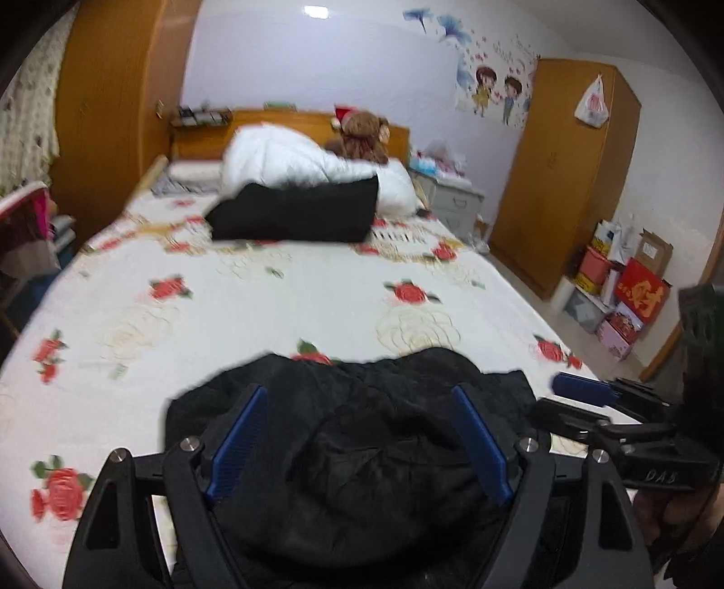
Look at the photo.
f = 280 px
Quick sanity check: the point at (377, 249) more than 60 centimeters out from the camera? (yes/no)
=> yes
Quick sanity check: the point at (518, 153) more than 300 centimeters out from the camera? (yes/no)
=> no
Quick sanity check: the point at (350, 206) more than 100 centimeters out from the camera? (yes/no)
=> no
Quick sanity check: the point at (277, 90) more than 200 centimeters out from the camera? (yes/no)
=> no
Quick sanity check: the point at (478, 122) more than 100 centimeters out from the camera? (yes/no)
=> yes
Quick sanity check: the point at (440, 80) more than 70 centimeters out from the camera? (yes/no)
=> yes
